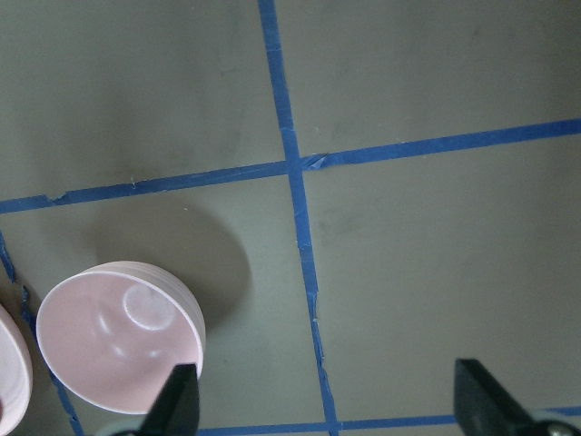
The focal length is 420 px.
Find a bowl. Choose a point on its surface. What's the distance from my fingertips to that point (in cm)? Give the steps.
Where the fingertips would meet: at (323, 371), depth ~ 16.0 cm
Bowl: at (122, 322), depth ~ 34.4 cm
Ahead = object depth - fingertip depth = 34.4 - 16.0 = 18.4 cm
Right of the fingertips ~ -15.1 cm
Down from the fingertips ~ 2.6 cm
Distance = sqrt(ahead**2 + right**2 + down**2) = sqrt(18.4**2 + (-15.1)**2 + 2.6**2) = 23.9 cm
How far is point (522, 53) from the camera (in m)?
0.26
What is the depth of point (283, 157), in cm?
29.1
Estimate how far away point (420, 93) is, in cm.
26.9
